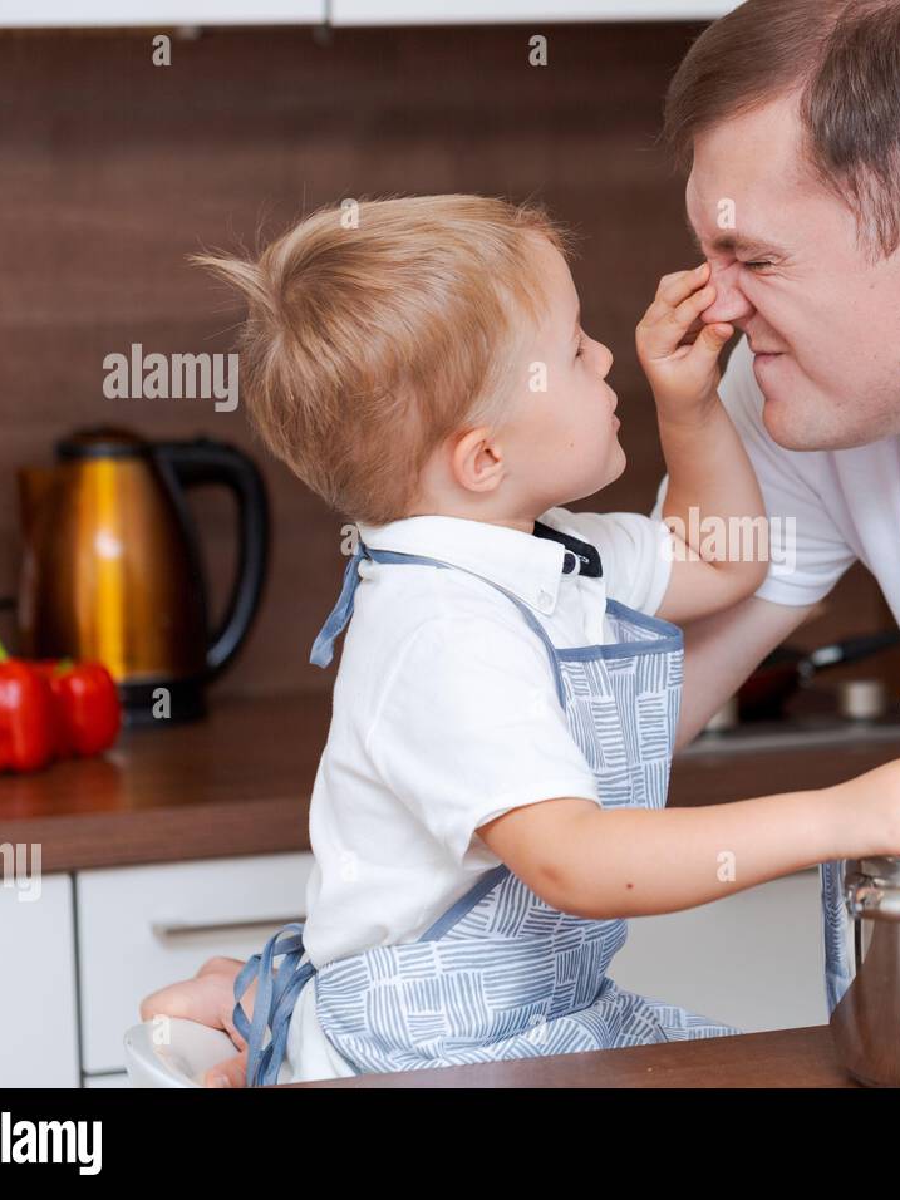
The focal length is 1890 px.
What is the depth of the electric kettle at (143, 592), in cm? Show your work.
Endpoints: (129, 429), (130, 723)
Actual span: about 31.1 cm
Span in pixels = sqrt((130 - 129)^2 + (723 - 429)^2) = 294 px
Depth = focal length * actual span / span in pixels = 1890 * 31.1 / 294 = 199.9 cm
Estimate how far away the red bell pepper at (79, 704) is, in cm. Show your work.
Endpoints: (80, 662), (81, 758)
Actual span: about 9.6 cm
Span in pixels = sqrt((81 - 80)^2 + (758 - 662)^2) = 96 px
Depth = focal length * actual span / span in pixels = 1890 * 9.6 / 96 = 189.0 cm
